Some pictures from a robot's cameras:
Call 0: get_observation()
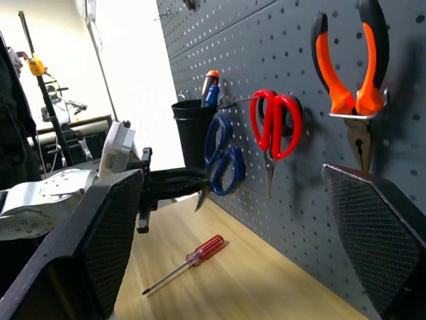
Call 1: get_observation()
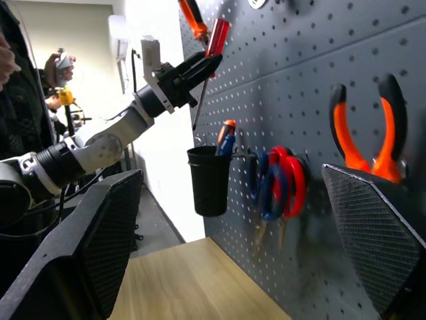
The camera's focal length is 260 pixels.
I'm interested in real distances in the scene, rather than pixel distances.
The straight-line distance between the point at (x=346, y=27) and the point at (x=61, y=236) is 11 inches.
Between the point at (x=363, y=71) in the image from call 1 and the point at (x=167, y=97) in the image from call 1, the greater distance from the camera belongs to the point at (x=167, y=97) in the image from call 1.
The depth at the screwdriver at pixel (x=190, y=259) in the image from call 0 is 20 inches.
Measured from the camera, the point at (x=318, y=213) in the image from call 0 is 14 inches away.
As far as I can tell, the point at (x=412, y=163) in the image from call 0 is 9 inches from the camera.
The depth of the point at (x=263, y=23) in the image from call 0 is 13 inches.
